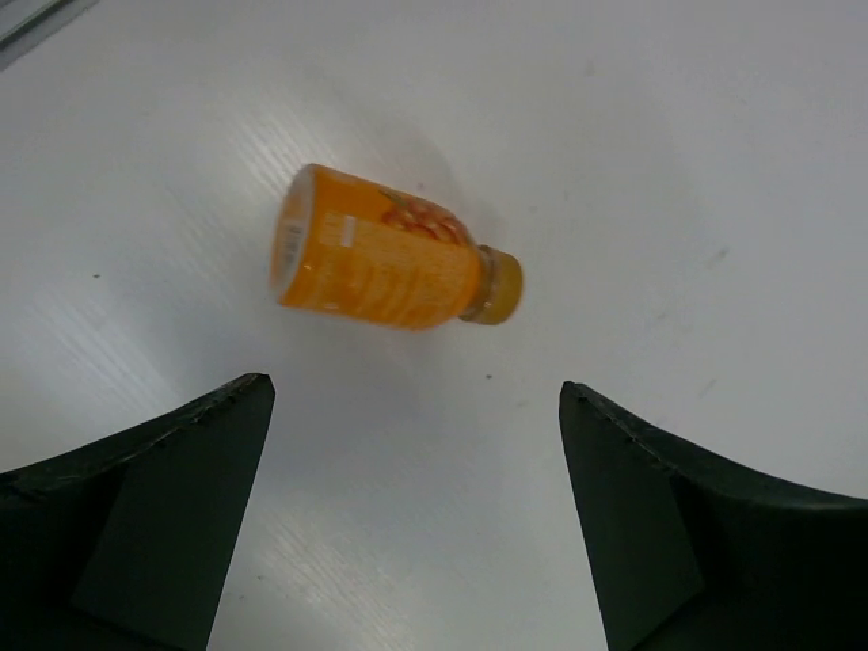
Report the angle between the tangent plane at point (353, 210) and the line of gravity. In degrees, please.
56
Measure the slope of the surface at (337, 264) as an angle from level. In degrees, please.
17
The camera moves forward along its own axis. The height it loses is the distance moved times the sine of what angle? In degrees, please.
73
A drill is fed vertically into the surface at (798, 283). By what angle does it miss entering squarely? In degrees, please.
0
